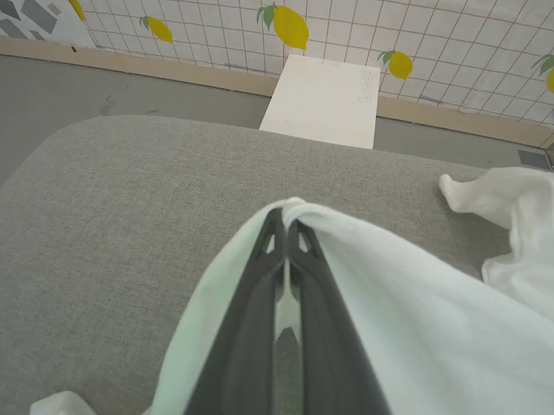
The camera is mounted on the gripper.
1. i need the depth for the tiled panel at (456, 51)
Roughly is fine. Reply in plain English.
From the viewpoint of this photo, the tiled panel at (456, 51) is 563 mm away.
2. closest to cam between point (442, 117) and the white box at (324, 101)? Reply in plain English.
Comparing point (442, 117) with the white box at (324, 101), the nearer to the camera is the white box at (324, 101).
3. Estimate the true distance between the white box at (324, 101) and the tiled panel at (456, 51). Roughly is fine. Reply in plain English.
The straight-line distance between the white box at (324, 101) and the tiled panel at (456, 51) is 291 mm.
